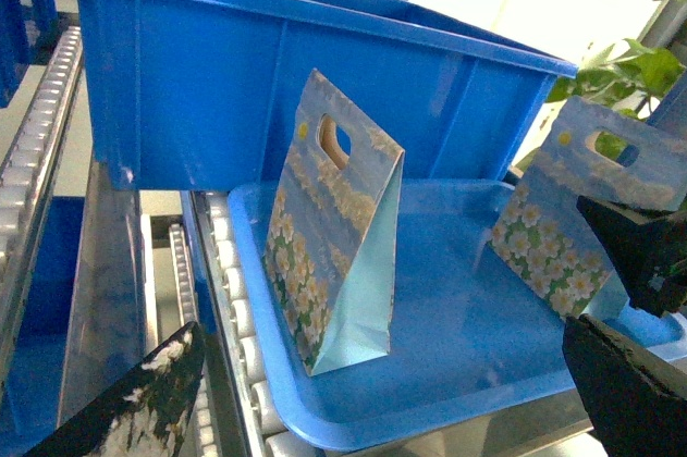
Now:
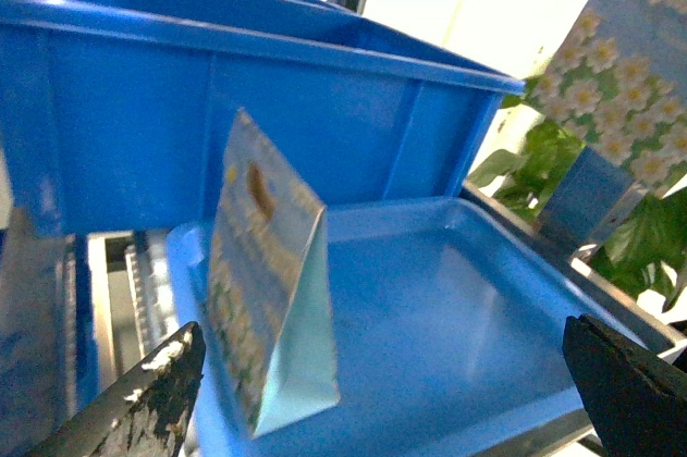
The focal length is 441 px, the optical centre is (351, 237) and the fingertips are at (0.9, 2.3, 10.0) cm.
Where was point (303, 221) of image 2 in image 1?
[382, 162]
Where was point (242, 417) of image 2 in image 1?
[300, 356]
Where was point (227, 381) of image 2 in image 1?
[286, 325]
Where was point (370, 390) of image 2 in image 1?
[417, 345]
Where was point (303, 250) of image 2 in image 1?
[377, 192]
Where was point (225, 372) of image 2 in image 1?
[284, 318]
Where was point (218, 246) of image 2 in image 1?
[282, 201]
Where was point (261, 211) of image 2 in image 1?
[333, 162]
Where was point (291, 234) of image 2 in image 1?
[367, 176]
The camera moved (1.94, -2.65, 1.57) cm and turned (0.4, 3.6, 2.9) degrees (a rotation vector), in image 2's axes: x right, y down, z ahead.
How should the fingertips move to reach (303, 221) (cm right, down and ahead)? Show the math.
In image 1: (382, 162)
Lens distortion: small
Corrected for the turn = (382, 162) rotated by (-0.4, -3.6, -2.9) degrees = (350, 165)
Parallax in y = 165 - 221 = -56 px
Pixels from centre = 165 - 237 = -72 px
Depth = (focal length · move down - pixels from centre · move ahead) / parallax = (441 · (-2.65) - (-72) · 1.57) / (-56) = (-1168.65 - (-113.04)) / (-56) = -1055.61 / (-56) = 18.9 cm
Right of the camera = (x - centre x) · depth / focal length = (303 - 351) · 18.9 / 441 = -2.1 cm
Down from the camera = (y - centre y) · depth / focal length = (221 - 237) · 18.9 / 441 = -0.7 cm
From the fingertips = (right, down, depth) - fingertips = (-2.1, -0.7, 18.9) - (0.9, 2.3, 10.0) = (-3.0, -3.0, 8.9) cm
Would the fingertips close on that exact spot? no
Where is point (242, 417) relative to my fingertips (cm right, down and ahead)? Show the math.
In image 1: (300, 356)
Lens distortion: small
Corrected for the turn = (300, 356) rotated by (-0.4, -3.6, -2.9) degrees = (278, 364)
Parallax in y = 364 - 417 = -53 px
Pixels from centre = 364 - 237 = 127 px
Depth = (focal length · move down - pixels from centre · move ahead) / parallax = (441 · (-2.65) - 127 · 1.57) / (-53) = (-1168.65 - 199.39) / (-53) = -1368.04 / (-53) = 25.8 cm
Right of the camera = (x - centre x) · depth / focal length = (242 - 351) · 25.8 / 441 = -6.4 cm
Down from the camera = (y - centre y) · depth / focal length = (417 - 237) · 25.8 / 441 = 10.5 cm
From the fingertips = (right, down, depth) - fingertips = (-6.4, 10.5, 25.8) - (0.9, 2.3, 10.0) = (-7.3, 8.2, 15.8) cm
Would the fingertips close on that exact spot? no
